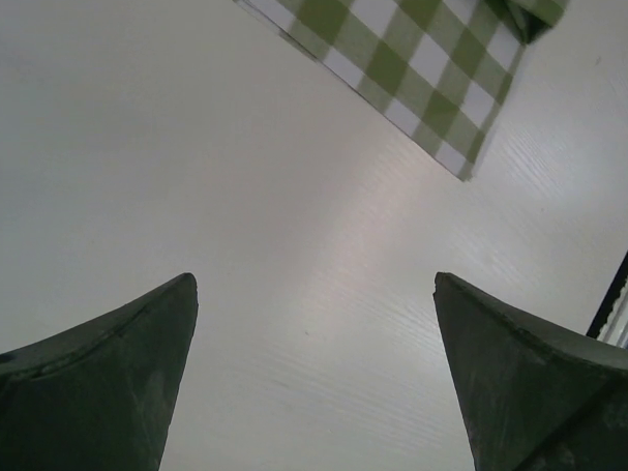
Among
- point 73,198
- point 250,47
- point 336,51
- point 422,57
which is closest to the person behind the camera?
point 73,198

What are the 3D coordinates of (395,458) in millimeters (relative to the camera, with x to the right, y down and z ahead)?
(63, 171, 307)

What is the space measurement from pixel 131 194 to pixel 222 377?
11.3 centimetres

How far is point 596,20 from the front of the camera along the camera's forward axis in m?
0.324

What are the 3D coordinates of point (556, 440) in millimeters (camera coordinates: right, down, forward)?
(45, 38, 74)

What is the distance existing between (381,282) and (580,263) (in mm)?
233

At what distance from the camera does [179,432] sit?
8.86 inches

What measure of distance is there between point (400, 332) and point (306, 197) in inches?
4.88

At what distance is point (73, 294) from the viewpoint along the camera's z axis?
191mm

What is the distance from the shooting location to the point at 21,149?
6.82 inches

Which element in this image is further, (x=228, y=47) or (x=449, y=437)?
(x=449, y=437)

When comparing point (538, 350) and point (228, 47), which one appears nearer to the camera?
point (538, 350)

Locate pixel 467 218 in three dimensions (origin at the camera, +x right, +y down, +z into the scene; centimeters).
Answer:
(11.4, -1.2, 29.6)

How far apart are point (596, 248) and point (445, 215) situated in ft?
0.676

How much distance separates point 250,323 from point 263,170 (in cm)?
8.8

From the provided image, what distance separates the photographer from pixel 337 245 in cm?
25.1

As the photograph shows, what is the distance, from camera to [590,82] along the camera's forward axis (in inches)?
13.17

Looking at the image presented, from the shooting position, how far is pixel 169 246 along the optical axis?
20.6 centimetres

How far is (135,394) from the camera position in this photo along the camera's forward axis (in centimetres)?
10.0

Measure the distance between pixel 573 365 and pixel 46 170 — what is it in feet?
0.668

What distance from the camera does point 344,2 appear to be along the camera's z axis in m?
0.225

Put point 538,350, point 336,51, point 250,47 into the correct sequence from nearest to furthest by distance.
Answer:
point 538,350 → point 250,47 → point 336,51

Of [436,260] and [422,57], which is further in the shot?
[436,260]
